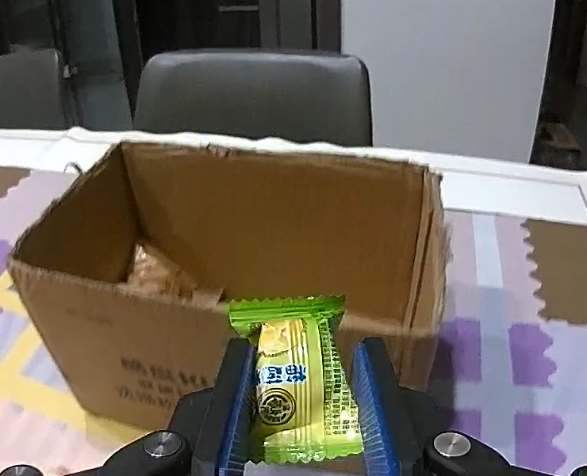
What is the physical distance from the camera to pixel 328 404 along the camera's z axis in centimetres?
10.9

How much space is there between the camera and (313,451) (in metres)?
0.105

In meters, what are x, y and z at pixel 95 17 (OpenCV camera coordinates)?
(-0.732, -0.804, 1.562)

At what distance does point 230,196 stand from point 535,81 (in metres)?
1.199

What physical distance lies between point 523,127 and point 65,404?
1.370 m

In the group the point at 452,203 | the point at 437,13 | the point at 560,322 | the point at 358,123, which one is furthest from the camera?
the point at 437,13

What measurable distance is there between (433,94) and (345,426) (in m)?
1.359

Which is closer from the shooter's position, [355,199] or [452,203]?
[355,199]

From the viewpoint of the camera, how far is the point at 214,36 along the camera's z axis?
3.338 m

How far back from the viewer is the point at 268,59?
27.12 inches

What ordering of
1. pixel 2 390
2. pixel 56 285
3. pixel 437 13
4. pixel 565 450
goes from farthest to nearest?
1. pixel 437 13
2. pixel 2 390
3. pixel 565 450
4. pixel 56 285

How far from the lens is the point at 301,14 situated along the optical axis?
1415mm

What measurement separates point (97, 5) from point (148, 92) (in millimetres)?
1116

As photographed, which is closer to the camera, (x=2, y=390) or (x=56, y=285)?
(x=56, y=285)

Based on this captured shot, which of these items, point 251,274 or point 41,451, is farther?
point 251,274

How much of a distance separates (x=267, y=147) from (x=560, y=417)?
0.498 m

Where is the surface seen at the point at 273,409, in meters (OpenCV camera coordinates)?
(-0.005, 0.039, 0.107)

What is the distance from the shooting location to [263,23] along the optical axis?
1.551 m

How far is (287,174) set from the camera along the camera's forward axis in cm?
33.1

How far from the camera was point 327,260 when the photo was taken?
0.368m

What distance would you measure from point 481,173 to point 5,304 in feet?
1.891

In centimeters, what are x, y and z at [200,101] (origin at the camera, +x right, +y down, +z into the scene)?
(-14.3, -20.8, 72.1)

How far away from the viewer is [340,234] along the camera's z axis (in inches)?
13.76
